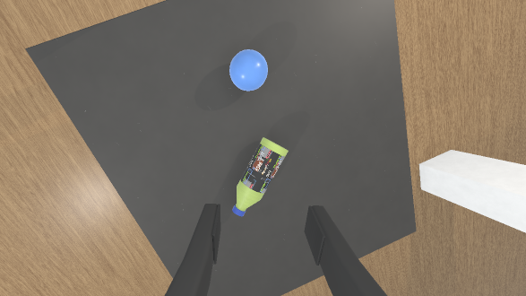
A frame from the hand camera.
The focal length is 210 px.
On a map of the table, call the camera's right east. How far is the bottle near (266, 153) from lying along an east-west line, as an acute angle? Approx. 60 deg
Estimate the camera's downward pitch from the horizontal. Approx. 69 deg
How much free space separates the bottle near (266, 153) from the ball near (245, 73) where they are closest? Approx. 0.10 m
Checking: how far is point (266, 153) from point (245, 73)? Approx. 0.16 m
